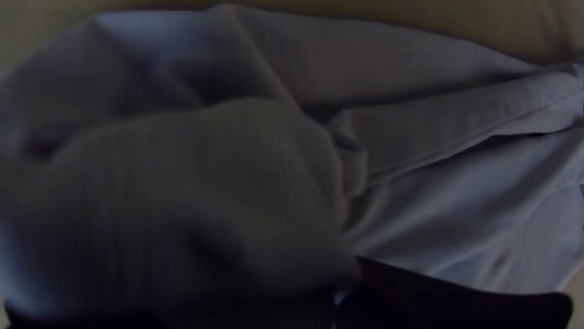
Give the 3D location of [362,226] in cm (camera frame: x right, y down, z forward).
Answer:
(2.7, 2.3, 12.1)

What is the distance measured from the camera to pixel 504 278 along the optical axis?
0.174 meters

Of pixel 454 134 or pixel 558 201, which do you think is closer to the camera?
pixel 454 134

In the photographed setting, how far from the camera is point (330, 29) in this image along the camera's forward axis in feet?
0.407

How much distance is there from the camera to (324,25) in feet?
0.404

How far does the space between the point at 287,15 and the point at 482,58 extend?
12.2 cm

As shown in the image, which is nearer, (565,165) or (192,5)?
(192,5)

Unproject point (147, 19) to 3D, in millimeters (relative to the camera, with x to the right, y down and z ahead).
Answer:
(-49, -49, 97)

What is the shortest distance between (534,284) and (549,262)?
2.8cm

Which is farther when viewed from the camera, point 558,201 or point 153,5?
point 558,201

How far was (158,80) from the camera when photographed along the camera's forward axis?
0.325ft

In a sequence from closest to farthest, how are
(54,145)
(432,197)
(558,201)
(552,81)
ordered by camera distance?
(54,145), (432,197), (552,81), (558,201)

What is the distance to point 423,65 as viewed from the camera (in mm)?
143

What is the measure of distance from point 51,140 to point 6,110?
0.077ft

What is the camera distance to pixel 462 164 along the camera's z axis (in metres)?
0.148

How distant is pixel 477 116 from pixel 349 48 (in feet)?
0.247

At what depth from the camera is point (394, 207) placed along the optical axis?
129 millimetres

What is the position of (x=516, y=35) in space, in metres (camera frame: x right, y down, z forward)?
(0.192, -0.111, 0.221)

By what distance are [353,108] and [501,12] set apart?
0.671 feet

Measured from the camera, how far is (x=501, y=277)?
172 mm

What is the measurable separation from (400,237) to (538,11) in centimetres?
32.3

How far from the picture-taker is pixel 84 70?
3.66 inches

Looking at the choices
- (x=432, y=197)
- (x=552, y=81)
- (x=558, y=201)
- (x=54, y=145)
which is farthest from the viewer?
(x=558, y=201)
